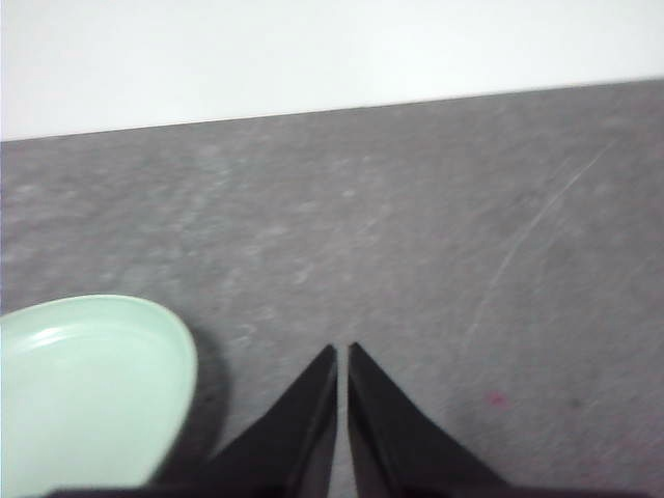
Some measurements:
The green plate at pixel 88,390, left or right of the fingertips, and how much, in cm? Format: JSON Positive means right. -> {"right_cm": -15.5}
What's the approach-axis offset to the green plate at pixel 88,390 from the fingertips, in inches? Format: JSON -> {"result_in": 5.3}
